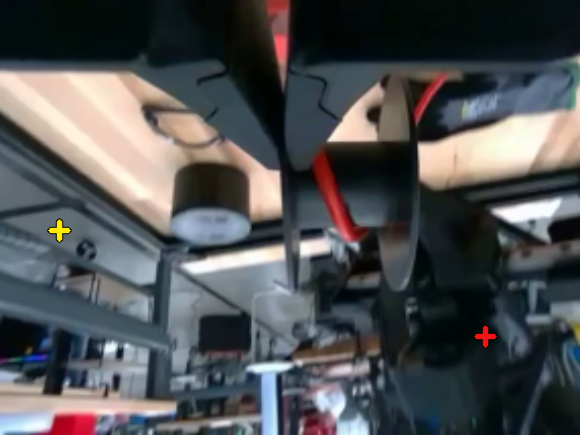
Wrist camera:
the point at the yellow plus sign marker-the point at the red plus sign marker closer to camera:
the point at the red plus sign marker
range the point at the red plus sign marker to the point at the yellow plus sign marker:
255.9 centimetres
